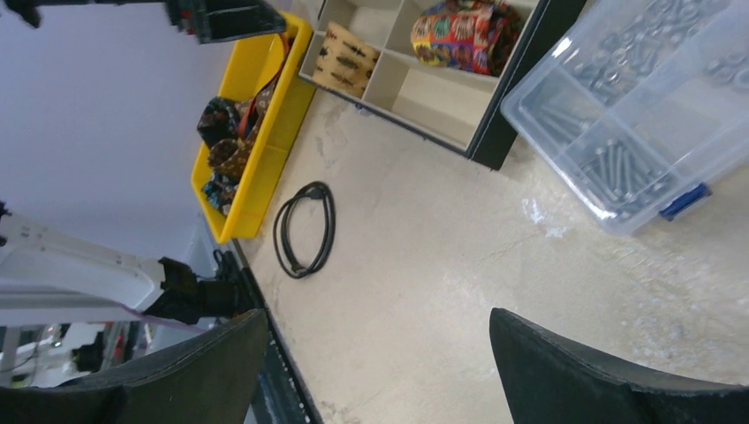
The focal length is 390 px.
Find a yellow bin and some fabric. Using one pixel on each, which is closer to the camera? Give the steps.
Yellow bin: pixel (256, 59), depth ≈ 73.0 cm
Fabric: pixel (466, 30), depth ≈ 30.0 cm
Comparison: 30.0 < 73.0
Closer: fabric
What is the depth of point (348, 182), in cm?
50.2
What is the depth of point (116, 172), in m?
0.732
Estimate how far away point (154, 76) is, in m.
0.673
